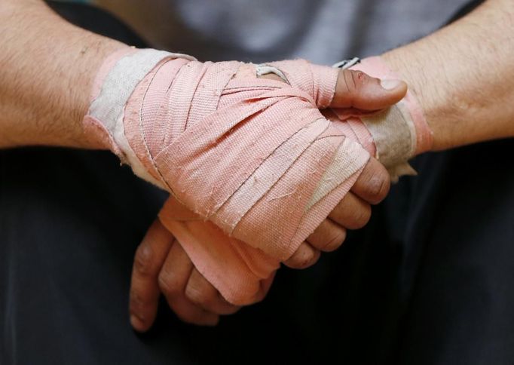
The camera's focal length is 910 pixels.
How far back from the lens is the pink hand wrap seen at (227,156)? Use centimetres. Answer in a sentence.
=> The depth at the pink hand wrap seen at (227,156) is 60.6 centimetres.
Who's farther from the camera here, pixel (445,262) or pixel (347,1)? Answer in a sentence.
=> Between pixel (445,262) and pixel (347,1), the more distant from the lens is pixel (347,1).
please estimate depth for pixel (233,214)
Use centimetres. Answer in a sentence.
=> The distance between the lens and pixel (233,214) is 61.2 centimetres.
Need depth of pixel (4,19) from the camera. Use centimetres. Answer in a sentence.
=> The camera is separated from pixel (4,19) by 68.9 centimetres.
